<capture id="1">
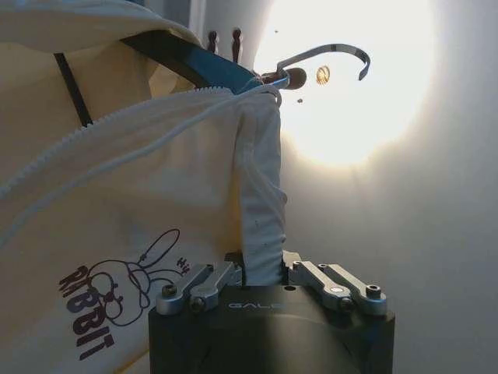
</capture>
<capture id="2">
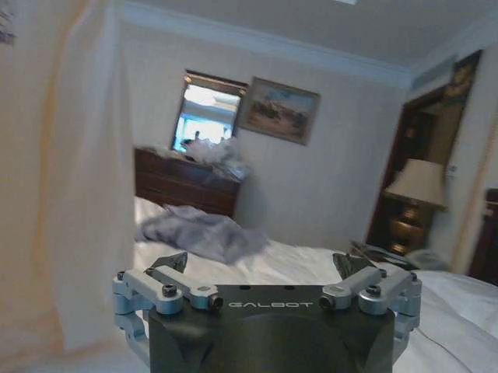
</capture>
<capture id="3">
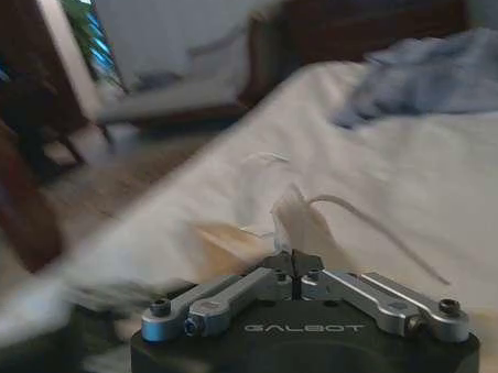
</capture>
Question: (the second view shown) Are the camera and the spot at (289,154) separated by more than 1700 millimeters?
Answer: Yes.

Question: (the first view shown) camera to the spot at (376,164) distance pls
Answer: It's roughly 978 millimeters from the lens.

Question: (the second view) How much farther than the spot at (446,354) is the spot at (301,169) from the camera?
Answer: Close to 2946 millimeters.

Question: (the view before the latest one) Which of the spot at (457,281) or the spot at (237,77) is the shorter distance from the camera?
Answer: The spot at (457,281).

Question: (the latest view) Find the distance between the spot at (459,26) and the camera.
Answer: About 2525 millimeters from the camera.

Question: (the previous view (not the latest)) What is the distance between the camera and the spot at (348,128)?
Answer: Around 3549 millimeters.

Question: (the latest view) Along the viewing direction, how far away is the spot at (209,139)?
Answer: Estimated at 3443 millimeters.

